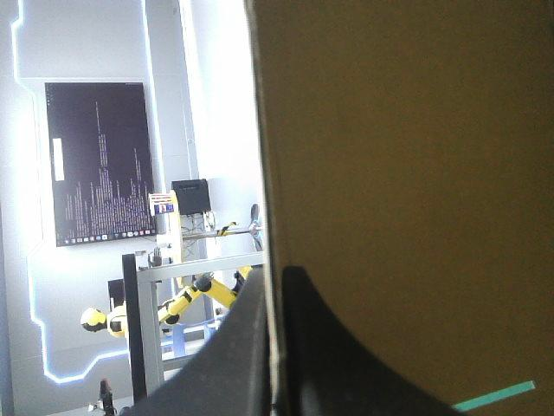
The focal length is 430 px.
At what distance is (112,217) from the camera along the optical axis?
4135 mm

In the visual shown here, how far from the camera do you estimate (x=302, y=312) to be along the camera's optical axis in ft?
0.30

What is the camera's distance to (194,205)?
4082mm

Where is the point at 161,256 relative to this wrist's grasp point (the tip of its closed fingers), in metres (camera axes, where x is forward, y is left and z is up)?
(3.279, 0.889, -0.520)

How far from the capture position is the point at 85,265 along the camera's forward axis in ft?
13.30

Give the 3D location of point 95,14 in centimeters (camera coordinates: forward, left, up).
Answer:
(424.8, 174.7, 169.3)

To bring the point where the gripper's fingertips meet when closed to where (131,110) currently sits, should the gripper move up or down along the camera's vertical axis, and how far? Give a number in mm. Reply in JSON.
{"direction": "up", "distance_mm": 786}

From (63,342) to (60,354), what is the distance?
0.10m

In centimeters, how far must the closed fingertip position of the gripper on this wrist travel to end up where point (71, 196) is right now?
435.6

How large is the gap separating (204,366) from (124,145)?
4408 millimetres

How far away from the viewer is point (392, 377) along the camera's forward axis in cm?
6.6

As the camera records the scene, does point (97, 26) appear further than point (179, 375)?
Yes

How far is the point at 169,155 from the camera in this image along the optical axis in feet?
14.29

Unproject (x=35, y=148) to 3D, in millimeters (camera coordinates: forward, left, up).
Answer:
(4000, 2198, 351)

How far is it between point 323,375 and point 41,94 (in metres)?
4.62

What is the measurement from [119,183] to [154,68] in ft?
4.03

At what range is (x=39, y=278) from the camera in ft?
12.92

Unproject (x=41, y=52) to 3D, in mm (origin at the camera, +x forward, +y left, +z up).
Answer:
(4079, 2182, 1265)

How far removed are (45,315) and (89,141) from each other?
5.401 feet

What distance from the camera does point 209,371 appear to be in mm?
71

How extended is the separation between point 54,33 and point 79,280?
235.4 cm

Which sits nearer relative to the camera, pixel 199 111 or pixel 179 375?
pixel 179 375

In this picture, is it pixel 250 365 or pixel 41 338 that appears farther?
pixel 41 338

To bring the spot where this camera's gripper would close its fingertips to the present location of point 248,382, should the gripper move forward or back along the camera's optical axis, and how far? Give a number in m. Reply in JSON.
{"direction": "back", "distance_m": 0.053}

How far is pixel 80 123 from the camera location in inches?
161.79
